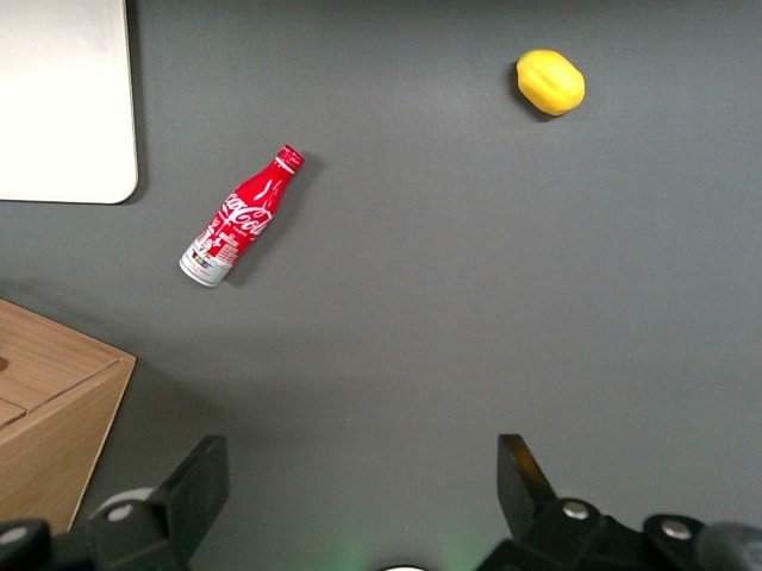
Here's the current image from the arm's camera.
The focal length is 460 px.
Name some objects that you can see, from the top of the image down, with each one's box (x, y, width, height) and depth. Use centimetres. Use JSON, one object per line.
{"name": "silver laptop", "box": [0, 0, 137, 203], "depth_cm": 53.5}
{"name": "yellow lemon", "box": [517, 49, 68, 66], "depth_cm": 48.8}
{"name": "red coca-cola bottle", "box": [180, 146, 124, 141], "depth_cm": 51.0}
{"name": "wooden box", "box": [0, 300, 136, 233], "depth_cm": 47.5}

